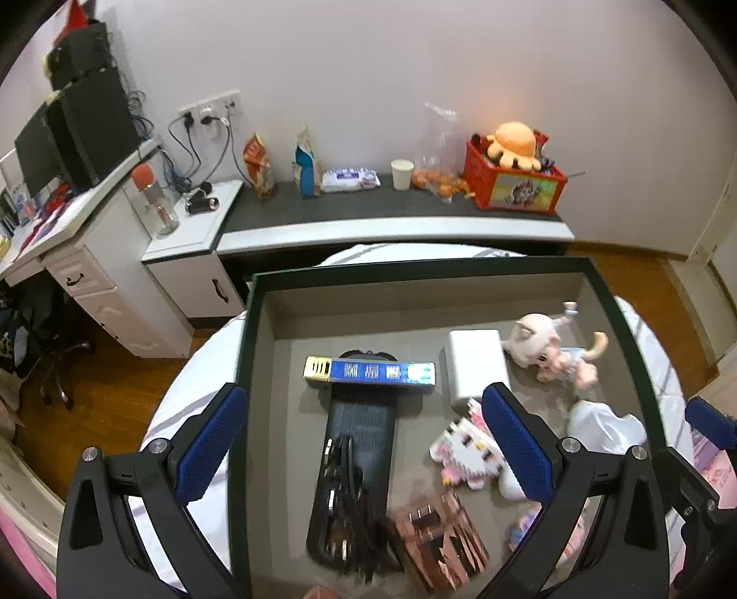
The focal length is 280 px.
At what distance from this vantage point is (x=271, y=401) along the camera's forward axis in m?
0.19

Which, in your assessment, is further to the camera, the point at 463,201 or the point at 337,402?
the point at 463,201

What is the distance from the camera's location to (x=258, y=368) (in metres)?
0.17

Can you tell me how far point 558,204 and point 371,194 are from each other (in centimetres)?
92.5

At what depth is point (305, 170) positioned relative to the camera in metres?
0.81

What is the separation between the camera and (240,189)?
929 mm

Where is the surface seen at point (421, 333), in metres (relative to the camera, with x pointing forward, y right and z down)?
(0.220, 0.047, 0.024)

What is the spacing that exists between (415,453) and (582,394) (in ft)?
0.49

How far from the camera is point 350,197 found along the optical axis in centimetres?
87.9

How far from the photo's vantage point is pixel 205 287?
0.87 m

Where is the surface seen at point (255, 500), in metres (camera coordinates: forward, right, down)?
(0.126, -0.061, 0.113)

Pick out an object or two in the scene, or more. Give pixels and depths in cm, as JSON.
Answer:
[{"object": "blue box", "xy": [370, 372], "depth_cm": 16.7}, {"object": "black case", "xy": [357, 466], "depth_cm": 14.7}]

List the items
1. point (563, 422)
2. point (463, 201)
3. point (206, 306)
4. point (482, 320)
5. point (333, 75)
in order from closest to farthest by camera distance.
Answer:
point (563, 422) → point (482, 320) → point (333, 75) → point (463, 201) → point (206, 306)

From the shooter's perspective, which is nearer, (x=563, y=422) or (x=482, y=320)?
(x=563, y=422)

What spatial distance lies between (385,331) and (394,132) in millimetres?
869

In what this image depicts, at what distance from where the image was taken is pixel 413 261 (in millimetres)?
190

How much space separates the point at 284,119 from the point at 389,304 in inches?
34.88

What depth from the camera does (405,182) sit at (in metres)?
0.88
